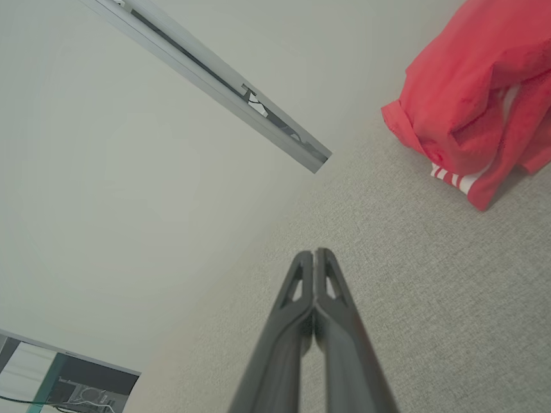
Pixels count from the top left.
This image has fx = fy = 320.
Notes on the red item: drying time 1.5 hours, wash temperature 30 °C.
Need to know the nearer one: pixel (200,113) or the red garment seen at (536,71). The red garment seen at (536,71).
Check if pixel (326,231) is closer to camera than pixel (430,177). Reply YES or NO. NO.
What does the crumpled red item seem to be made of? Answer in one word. Fabric
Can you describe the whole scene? A grey two-fingered gripper points over a pale, speckled surface, with a crumpled red piece of clothing with white stripes at the upper right. A plain pale area fills much of the left side, with a long metal-edged slot at the top. Some cables and dark items can be seen in the bottom left corner.
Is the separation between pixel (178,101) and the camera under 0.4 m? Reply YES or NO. NO.
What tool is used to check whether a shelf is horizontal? A spirit level
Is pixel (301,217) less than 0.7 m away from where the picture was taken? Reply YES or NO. YES.
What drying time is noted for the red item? The noted drying time is 1.5 hours.
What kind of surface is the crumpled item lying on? It is lying on a plain, pale grey surface with a fine speckled texture.
